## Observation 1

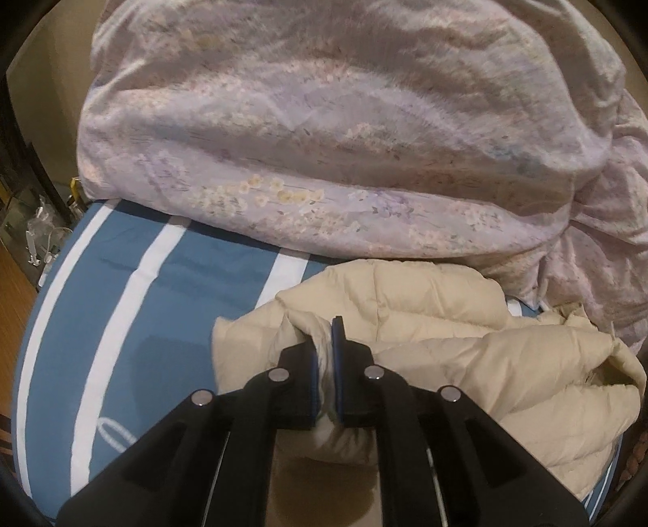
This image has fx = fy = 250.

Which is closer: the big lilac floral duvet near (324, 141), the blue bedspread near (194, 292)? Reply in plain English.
That's the big lilac floral duvet.

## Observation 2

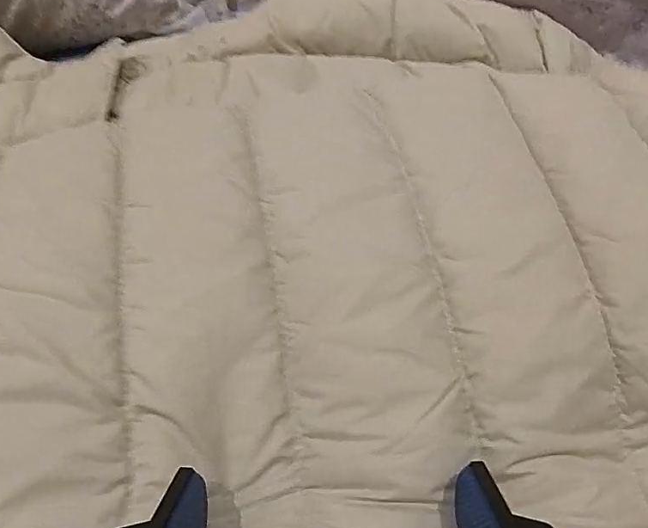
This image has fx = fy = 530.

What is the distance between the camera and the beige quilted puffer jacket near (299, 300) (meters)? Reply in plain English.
Roughly 0.137 metres.

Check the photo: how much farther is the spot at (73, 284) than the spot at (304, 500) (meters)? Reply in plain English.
0.023 metres, approximately.

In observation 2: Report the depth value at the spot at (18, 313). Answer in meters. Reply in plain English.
Estimated at 0.134 metres.

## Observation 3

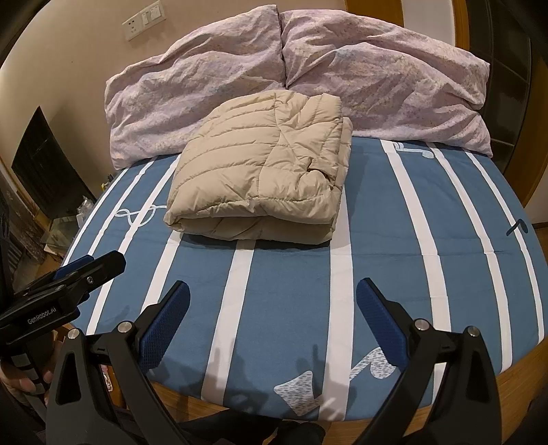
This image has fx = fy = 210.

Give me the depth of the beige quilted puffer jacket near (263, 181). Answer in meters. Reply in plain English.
Depth: 0.238 metres.

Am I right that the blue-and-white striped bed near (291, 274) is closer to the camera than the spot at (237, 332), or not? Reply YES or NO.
NO

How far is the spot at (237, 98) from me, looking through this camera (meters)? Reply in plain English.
Close to 0.379 metres.

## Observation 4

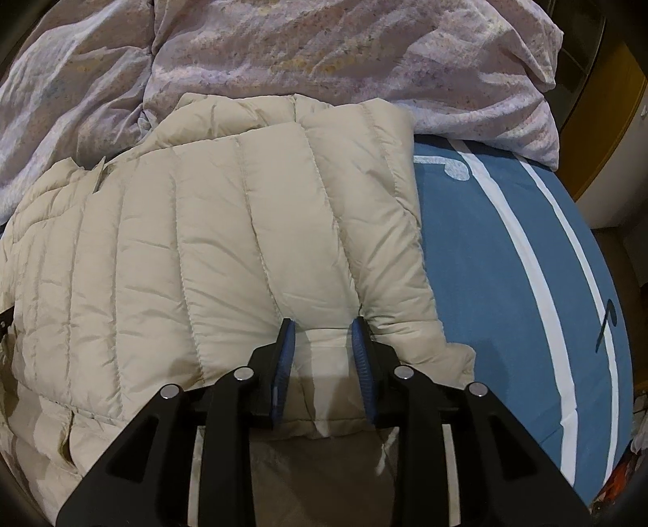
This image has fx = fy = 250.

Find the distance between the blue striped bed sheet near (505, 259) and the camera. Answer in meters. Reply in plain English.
0.169 metres, roughly.

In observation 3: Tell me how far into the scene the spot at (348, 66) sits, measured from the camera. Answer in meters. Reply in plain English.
It's roughly 0.337 metres from the lens.

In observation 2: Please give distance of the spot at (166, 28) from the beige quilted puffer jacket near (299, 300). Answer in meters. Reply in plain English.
About 0.221 metres.

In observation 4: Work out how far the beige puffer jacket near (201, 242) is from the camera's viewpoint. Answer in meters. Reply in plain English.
It's roughly 0.116 metres from the lens.

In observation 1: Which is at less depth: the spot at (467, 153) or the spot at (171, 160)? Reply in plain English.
It's the spot at (467, 153).

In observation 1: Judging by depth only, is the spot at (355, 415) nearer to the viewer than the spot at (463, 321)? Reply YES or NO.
YES

